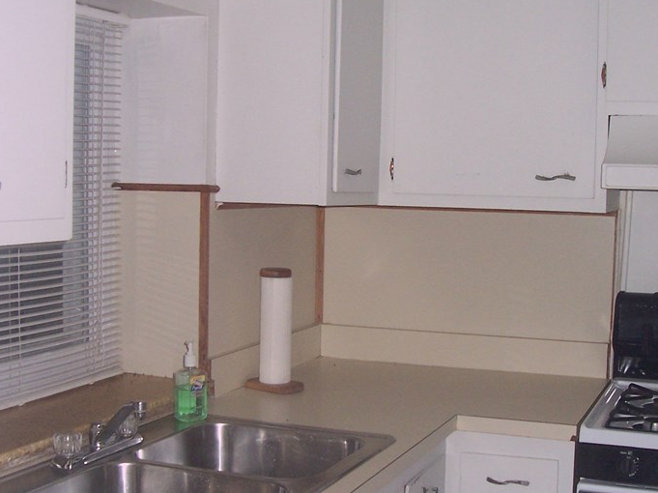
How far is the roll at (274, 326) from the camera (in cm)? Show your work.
Edge pixels: (276, 267), (275, 385)
True span: about 31.8 cm
Span in pixels = sqrt((276 - 275)^2 + (385 - 267)^2) = 118 px
Focal length: about 990 px
Distance = focal length * true span / span in pixels = 990 * 31.8 / 118 = 266.8 cm
